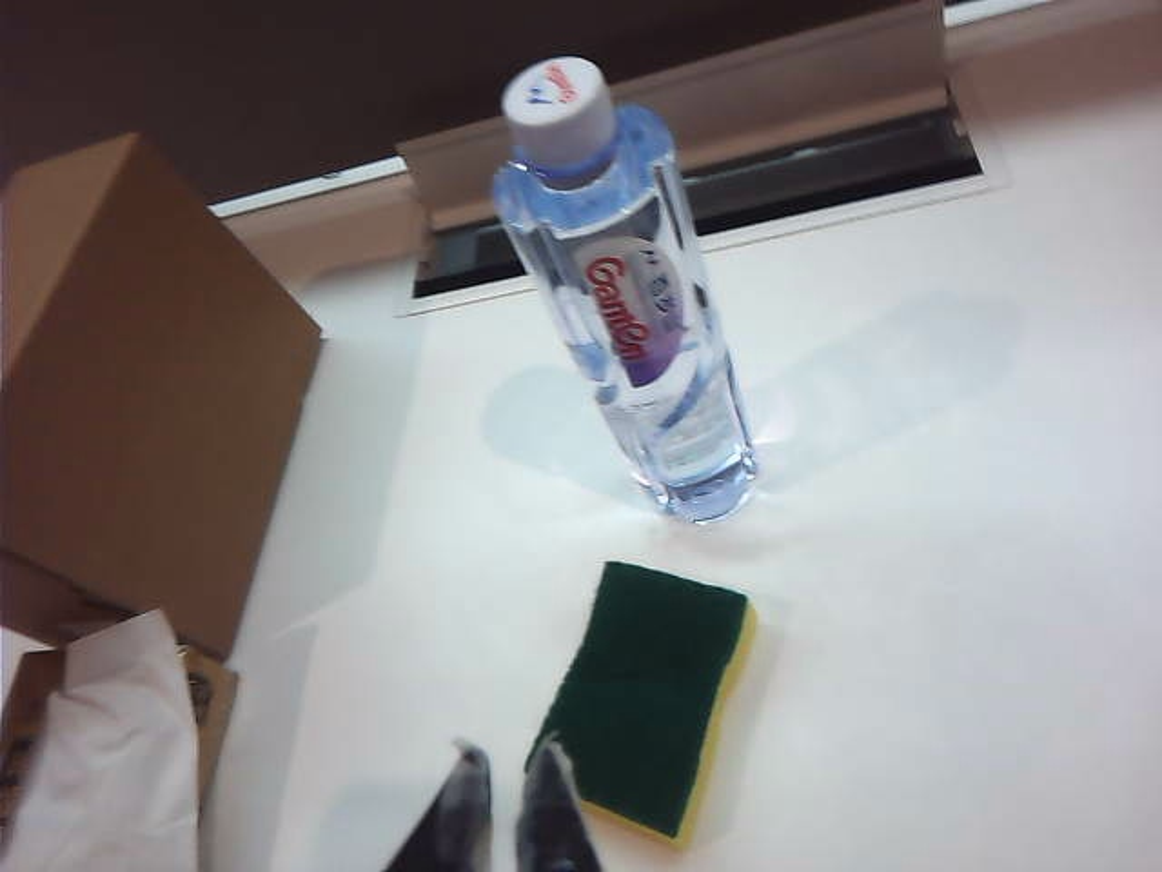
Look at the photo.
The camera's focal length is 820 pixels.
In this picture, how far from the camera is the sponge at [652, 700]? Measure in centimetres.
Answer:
Its depth is about 35.2 cm.
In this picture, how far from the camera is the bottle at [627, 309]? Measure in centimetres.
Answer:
Its depth is about 28.7 cm.
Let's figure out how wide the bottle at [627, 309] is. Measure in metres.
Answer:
0.059 m wide.
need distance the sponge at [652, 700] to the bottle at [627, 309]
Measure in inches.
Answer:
6.7 in or so.
